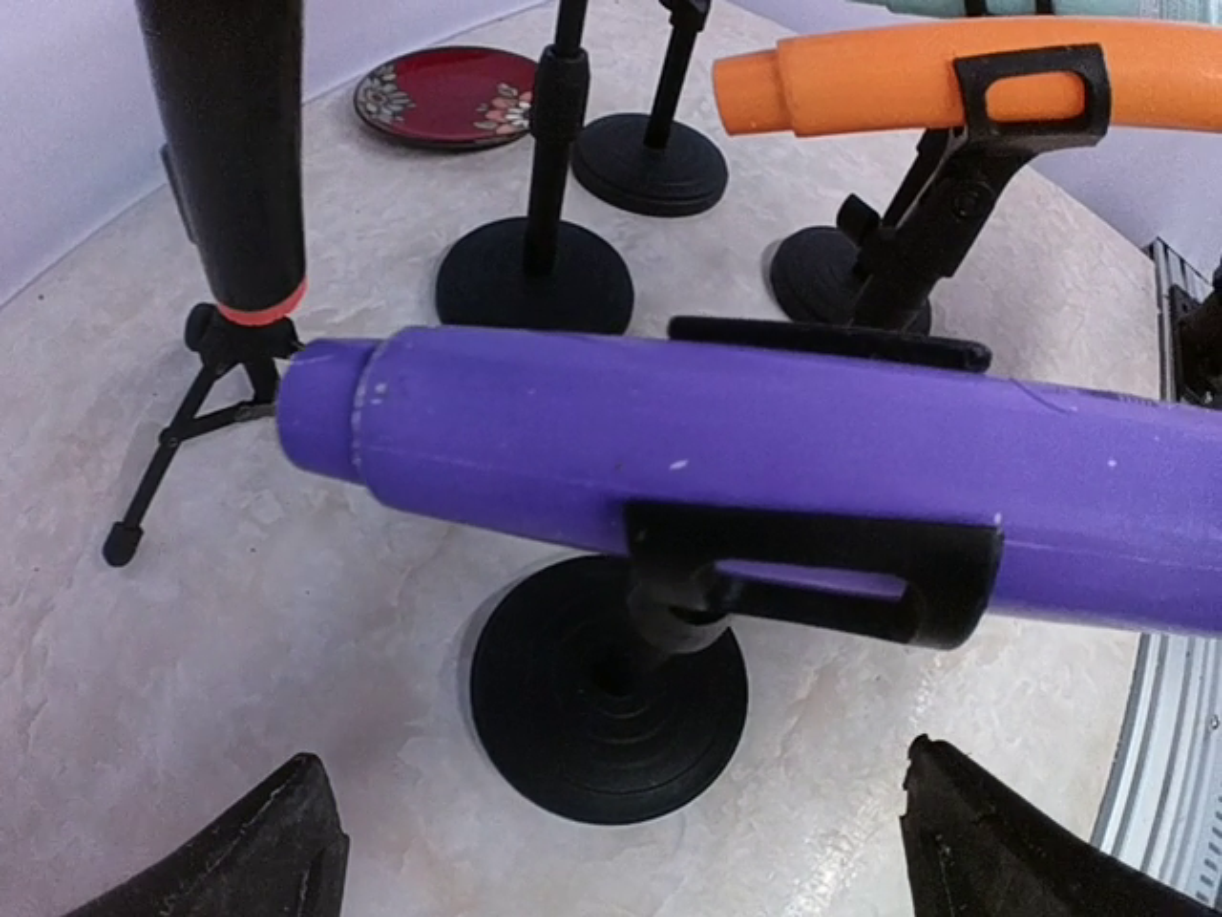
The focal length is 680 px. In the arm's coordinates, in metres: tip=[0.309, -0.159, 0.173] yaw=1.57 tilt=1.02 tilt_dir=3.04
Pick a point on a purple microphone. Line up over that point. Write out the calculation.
Purple microphone: pixel (764, 459)
Spot straight below the gripper: (556, 820)
Offset right in the picture: about 0.011 m
Offset up in the picture: about 0.033 m
Picture right, in the arm's axes = (cos(yaw), sin(yaw)) = (cos(1.57), sin(1.57)) = (0.001, 1.000)
Picture up, in the arm's axes = (-sin(yaw), cos(yaw)) = (-1.000, 0.001)
Move = offset right * picture right + offset up * picture up = 0.011 * (0.001, 1.000) + 0.033 * (-1.000, 0.001) = (-0.033, 0.011) m
Target = tip + move = (0.309, -0.159) + (-0.033, 0.011) = (0.276, -0.148) m
Length of the move = sqrt((-0.033)^2 + 0.011^2) = 0.035 m
Lined up to begin with (within 0.02 m)? 0.035 >= 0.02, so no
